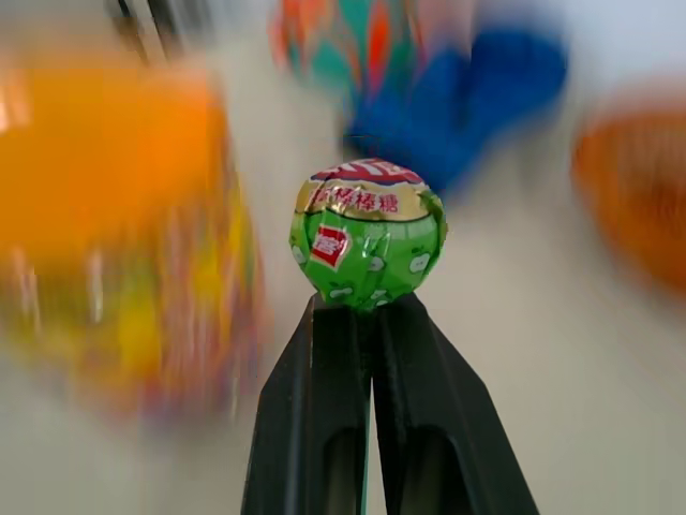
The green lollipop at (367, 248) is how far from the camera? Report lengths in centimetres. Depth: 6.8cm.
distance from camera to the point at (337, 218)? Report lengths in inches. It's roughly 2.7in from the lens.
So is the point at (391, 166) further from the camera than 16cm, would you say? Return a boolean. False
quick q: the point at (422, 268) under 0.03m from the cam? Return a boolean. False
